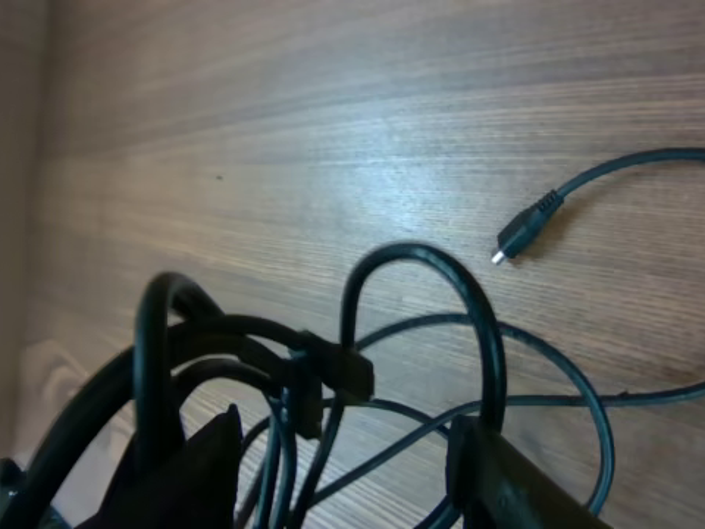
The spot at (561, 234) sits 11 in from the camera.
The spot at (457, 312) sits 12 in from the camera.
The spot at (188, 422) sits 19 in from the camera.
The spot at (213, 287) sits 18 in from the camera.
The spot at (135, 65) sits 23 in from the camera.
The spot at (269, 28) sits 17 in from the camera.
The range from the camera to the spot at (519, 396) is 11 in.
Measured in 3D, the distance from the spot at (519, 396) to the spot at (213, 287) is 12 in.
